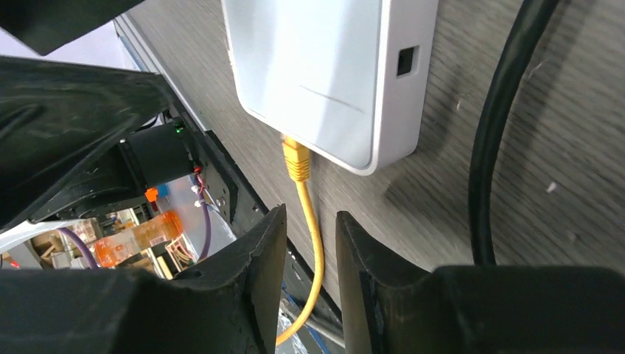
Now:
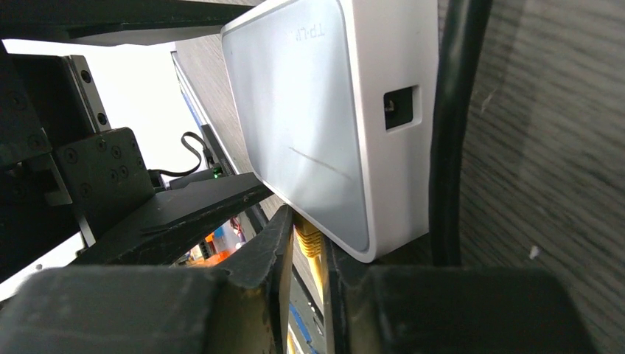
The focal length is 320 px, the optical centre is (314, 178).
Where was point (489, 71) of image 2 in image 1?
[543, 44]
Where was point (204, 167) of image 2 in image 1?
[161, 122]
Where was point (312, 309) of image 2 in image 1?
[293, 257]
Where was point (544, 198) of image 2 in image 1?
[570, 145]
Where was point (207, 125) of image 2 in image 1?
[160, 75]
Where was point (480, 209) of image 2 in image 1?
[509, 156]
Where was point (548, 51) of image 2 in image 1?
[602, 32]
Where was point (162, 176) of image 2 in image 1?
hidden
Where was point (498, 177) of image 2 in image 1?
[532, 130]
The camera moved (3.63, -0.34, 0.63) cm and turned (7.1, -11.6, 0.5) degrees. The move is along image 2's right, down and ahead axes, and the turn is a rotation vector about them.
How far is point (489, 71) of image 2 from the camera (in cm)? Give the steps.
Same point in image 1: (543, 44)
Lens distortion: small
Corrected for the turn = (543, 44) rotated by (-7.1, 11.6, -0.5) degrees = (642, 66)
Disparity in x = 642 - 489 = 153 px
Pixels from centre = 642 - 314 = 328 px
Depth = (focal length * move right - pixels from centre * move ahead) / disparity = (320 * 3.63 - 328 * 0.63) / 153 = (1161.6 - 206.64) / 153 = 954.96 / 153 = 6.2 cm
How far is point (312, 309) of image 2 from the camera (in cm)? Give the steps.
Same point in image 1: (293, 257)
Lens distortion: small
Corrected for the turn = (293, 257) rotated by (-7.1, 11.6, -0.5) degrees = (360, 301)
Disparity in x = 360 - 312 = 48 px
Pixels from centre = 360 - 314 = 46 px
Depth = (focal length * move right - pixels from centre * move ahead) / disparity = (320 * 3.63 - 46 * 0.63) / 48 = (1161.6 - 28.98) / 48 = 1132.62 / 48 = 23.6 cm
